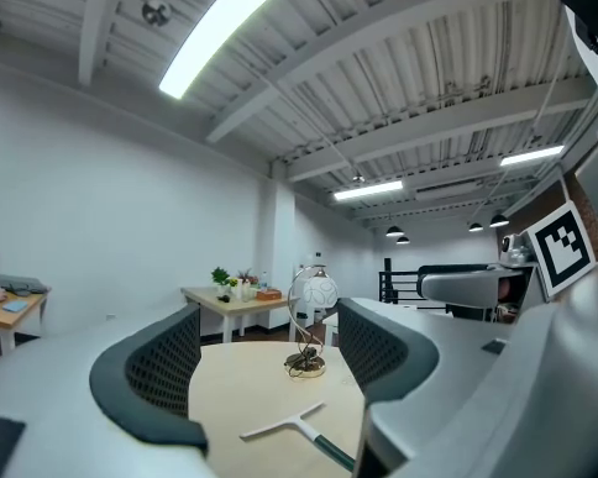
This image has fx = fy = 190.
- How far back from the lens is the surface at 376,289? Say it as you would aloud.
- Twenty-one feet.
- What's the depth of the surface at 221,146 in this frame? Say it as you would aloud.
- Eight feet.
- Is the surface at 101,262 nearer the camera than the surface at 176,174, or is it the reverse?
- The surface at 101,262.
- What's the range from the camera to the surface at 208,75? Say it as you would aloud.
- Five feet.
